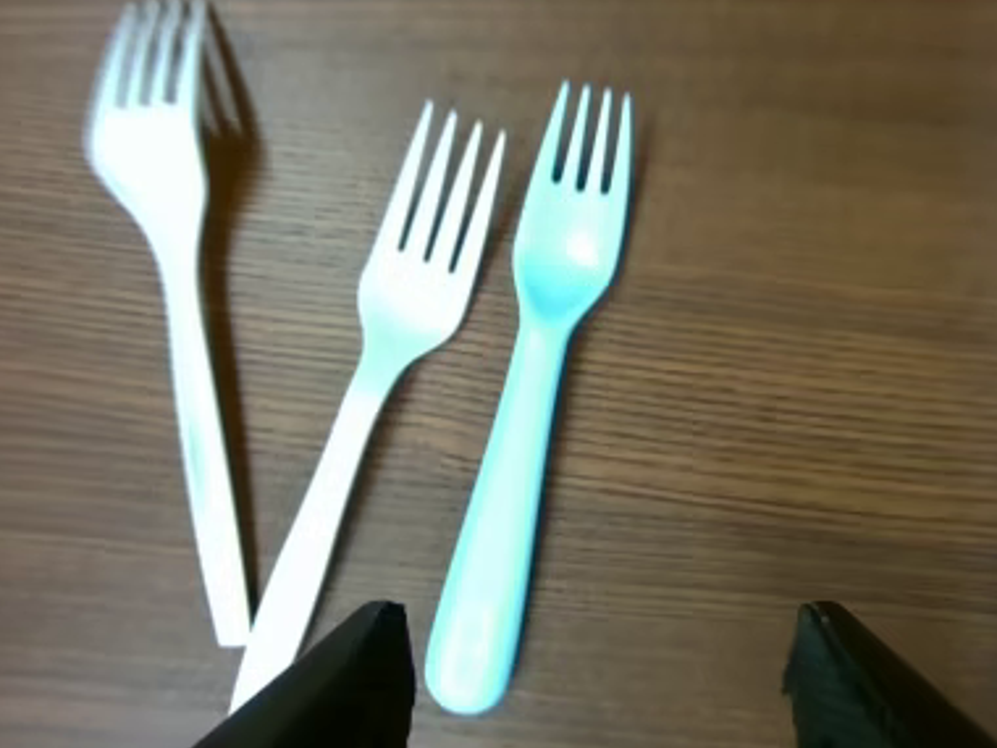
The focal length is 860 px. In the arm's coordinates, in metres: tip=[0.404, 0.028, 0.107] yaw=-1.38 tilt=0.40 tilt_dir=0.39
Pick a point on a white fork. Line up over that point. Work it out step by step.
White fork: pixel (418, 271)
Where the gripper would land: (646, 447)
Offset right in the image ≈ -0.057 m
Offset up in the image ≈ 0.044 m
Image right, in the arm's axes = (cos(yaw), sin(yaw)) = (cos(-1.38), sin(-1.38)) = (0.190, -0.982)
Image up, in the arm's axes = (-sin(yaw), cos(yaw)) = (0.982, 0.190)
Move = offset right × image right + offset up × image up = -0.057 × (0.190, -0.982) + 0.044 × (0.982, 0.190) = (0.032, 0.064) m
New position = tip + move = (0.404, 0.028) + (0.032, 0.064) = (0.436, 0.092) m
Distance to move = √(0.032² + 0.064²) = 0.072 m
Lined up before moving (within 0.02 m)? 0.072 ≥ 0.02, so no
